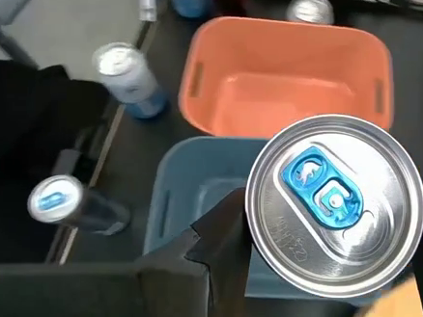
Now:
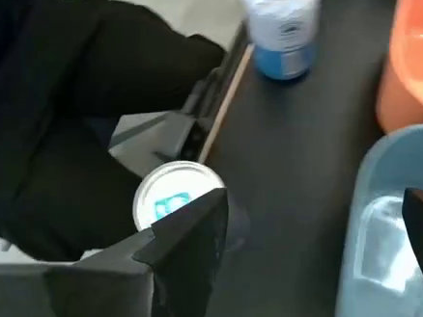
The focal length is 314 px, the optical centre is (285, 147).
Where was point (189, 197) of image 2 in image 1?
[62, 194]
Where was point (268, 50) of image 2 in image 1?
[127, 102]
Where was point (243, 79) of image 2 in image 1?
[120, 121]
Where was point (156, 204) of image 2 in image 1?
[42, 198]
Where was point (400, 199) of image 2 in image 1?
[224, 183]
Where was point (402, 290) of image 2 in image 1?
hidden
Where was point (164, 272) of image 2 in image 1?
on the gripper
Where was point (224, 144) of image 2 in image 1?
[109, 166]
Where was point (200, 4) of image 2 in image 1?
hidden
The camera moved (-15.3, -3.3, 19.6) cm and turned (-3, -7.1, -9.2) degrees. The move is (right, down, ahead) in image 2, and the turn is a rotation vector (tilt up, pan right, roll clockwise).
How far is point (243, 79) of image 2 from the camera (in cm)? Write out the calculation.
In image 1: (120, 121)
Lens distortion: small
Corrected for the turn = (120, 121) rotated by (3, 7.1, 9.2) degrees = (173, 84)
Shift in x = 173 - 243 = -70 px
Pixels from centre = 173 - 285 = -112 px
Depth = (focal length * move right - pixels from centre * move ahead) / shift = (314 * (-15.3) - (-112) * 19.6) / (-70) = (-4804.2 - (-2195.2)) / (-70) = -2609 / (-70) = 37.3 cm
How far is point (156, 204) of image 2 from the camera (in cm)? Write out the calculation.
In image 1: (42, 198)
Lens distortion: small
Corrected for the turn = (42, 198) rotated by (3, 7.1, 9.2) degrees = (96, 145)
Shift in x = 96 - 156 = -60 px
Pixels from centre = 96 - 285 = -189 px
Depth = (focal length * move right - pixels from centre * move ahead) / shift = (314 * (-15.3) - (-189) * 19.6) / (-60) = (-4804.2 - (-3704.4)) / (-60) = -1099.8 / (-60) = 18.3 cm
